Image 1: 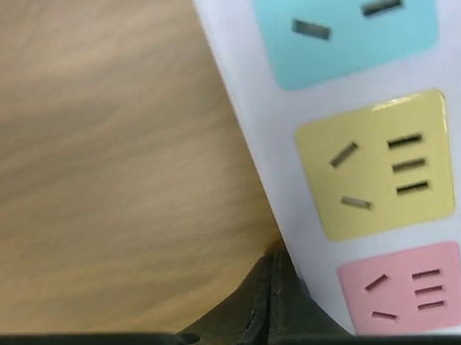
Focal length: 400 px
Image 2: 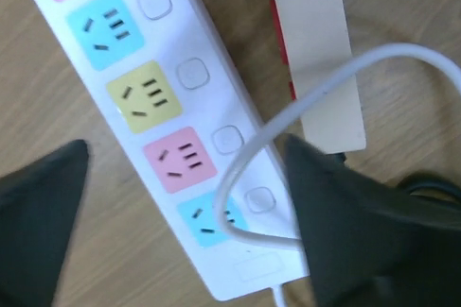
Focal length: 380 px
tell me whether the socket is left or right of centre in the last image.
left
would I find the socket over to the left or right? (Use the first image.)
right
